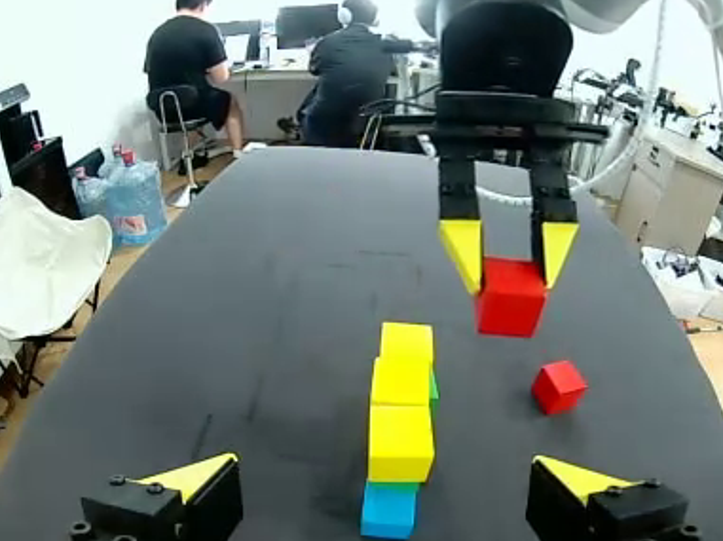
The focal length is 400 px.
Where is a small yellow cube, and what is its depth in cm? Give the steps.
Location: (399, 378)
Opposite edges: (372, 381), (429, 381)
Size in the image = 429 − 372 = 57 px
Physical size ≈ 3.1 cm
Distance from the camera = focal length × physical size ÷ size in the image = 400 × 3.1 ÷ 57 = 21.8 cm
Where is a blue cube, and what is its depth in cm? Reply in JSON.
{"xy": [388, 515], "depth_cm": 21.0}
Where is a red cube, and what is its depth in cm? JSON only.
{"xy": [560, 384], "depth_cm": 29.0}
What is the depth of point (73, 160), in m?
1.630
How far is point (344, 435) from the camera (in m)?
0.283
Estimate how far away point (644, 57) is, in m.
2.015
